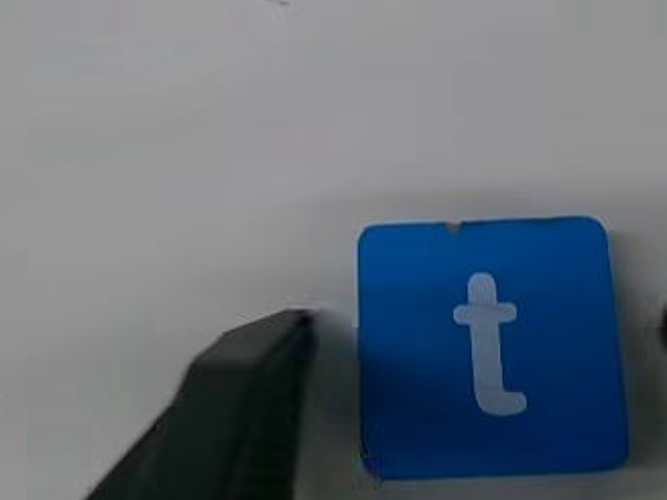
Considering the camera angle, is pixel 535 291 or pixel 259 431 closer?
pixel 259 431

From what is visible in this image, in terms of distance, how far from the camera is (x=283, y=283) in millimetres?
117

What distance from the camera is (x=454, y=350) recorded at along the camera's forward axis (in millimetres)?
100

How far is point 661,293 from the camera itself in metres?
0.111

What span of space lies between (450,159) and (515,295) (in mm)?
29

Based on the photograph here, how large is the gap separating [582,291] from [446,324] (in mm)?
18

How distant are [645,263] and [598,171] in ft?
0.052

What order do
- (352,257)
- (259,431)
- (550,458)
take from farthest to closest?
(352,257) → (550,458) → (259,431)

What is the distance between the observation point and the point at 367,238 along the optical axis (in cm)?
10.6

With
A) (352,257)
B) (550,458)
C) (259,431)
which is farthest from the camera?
(352,257)

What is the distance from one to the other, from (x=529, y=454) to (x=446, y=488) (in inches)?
0.59

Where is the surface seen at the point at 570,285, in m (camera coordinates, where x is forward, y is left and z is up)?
(0.101, -0.031, -0.005)

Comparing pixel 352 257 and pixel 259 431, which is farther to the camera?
pixel 352 257

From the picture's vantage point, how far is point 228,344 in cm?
9.3

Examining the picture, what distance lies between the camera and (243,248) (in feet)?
0.392

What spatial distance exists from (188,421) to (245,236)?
5.0 cm

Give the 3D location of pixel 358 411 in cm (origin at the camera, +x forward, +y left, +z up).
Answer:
(11.0, -0.4, -2.2)

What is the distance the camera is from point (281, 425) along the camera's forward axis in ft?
0.282

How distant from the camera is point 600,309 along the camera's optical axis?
0.100 metres

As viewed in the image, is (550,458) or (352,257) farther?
(352,257)

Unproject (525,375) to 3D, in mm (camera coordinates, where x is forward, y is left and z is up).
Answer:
(98, -24, -16)

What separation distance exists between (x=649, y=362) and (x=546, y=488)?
2.3cm

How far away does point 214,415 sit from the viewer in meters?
0.073
